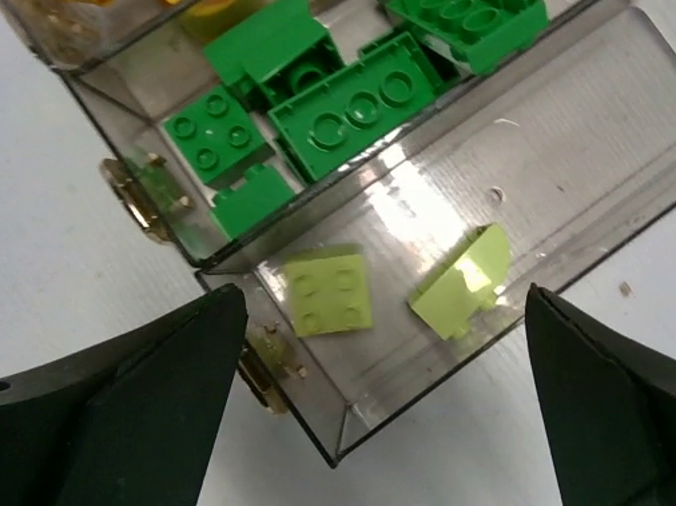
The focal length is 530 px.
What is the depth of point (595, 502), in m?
0.095
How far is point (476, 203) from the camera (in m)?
0.242
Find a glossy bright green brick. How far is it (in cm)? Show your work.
Position in the image: (214, 132)
Edge pixels: (187, 161), (249, 116)
Apparent size = √((249 - 187)² + (161 - 116)²) = 77 px
True size ≈ 3.1 cm
Depth = focal length × true size / apparent size = 530 × 3.1 / 77 = 21.3 cm
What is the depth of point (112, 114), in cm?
18.9
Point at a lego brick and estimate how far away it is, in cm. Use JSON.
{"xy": [466, 18], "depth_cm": 18.2}
